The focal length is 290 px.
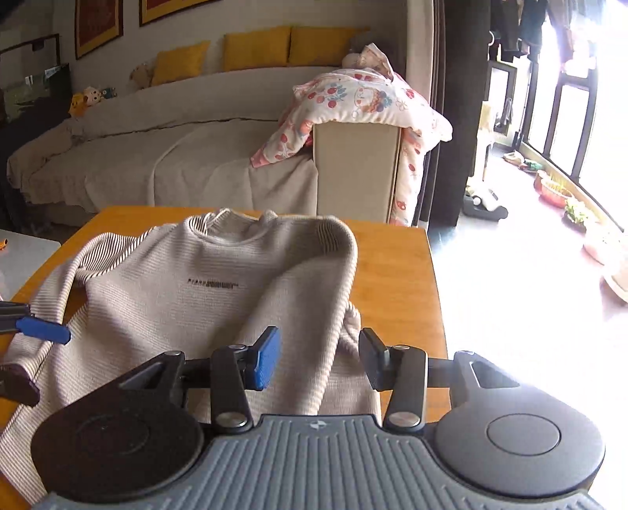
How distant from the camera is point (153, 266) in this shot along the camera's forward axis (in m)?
0.30

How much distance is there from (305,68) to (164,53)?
3.371ft

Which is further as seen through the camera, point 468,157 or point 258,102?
point 258,102

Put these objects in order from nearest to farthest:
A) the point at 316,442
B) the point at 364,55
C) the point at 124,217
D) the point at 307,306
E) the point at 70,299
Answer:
the point at 316,442, the point at 307,306, the point at 70,299, the point at 124,217, the point at 364,55

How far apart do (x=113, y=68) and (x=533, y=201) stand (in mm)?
3457

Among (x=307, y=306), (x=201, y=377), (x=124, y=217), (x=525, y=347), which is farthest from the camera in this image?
(x=525, y=347)

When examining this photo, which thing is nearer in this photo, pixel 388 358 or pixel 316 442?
pixel 316 442

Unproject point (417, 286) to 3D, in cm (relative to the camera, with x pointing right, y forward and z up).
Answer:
(10.9, 30.9, -2.4)

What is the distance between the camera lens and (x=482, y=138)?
128.9 cm

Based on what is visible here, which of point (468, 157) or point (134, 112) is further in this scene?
point (134, 112)

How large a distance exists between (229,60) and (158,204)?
0.97m

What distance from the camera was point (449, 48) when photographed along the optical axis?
823 mm

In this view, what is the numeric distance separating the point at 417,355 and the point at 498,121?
4.01 m

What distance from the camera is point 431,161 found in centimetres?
105.9

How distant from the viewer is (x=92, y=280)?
26.0cm

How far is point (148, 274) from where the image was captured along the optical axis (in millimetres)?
291

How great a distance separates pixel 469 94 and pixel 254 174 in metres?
0.96

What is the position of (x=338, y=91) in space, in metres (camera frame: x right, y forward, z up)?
(0.054, 0.657, 0.448)

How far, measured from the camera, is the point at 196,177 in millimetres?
909

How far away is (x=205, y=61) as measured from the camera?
1361mm

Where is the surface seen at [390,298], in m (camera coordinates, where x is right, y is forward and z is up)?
(0.075, 0.296, -0.034)

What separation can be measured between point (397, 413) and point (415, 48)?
3.675ft

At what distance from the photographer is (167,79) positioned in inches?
54.61
